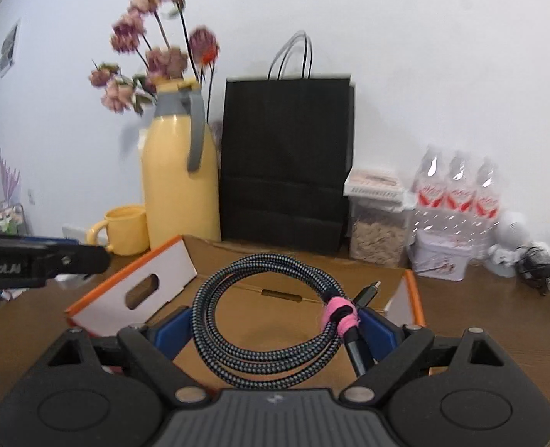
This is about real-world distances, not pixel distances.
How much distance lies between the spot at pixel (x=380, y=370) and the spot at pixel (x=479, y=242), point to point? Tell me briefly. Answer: Around 574 mm.
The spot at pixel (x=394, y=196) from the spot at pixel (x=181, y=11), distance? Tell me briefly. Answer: Best guess: 462 mm.
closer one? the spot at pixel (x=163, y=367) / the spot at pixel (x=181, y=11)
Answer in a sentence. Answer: I'd say the spot at pixel (x=163, y=367).
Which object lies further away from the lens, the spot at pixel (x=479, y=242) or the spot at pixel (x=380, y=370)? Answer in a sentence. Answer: The spot at pixel (x=479, y=242) is further away.
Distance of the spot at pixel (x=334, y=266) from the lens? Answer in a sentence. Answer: I'd estimate 361 mm.
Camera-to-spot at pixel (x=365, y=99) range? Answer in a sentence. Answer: I'd say 533 mm.
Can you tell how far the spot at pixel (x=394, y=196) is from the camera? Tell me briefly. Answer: Estimated at 425 mm.
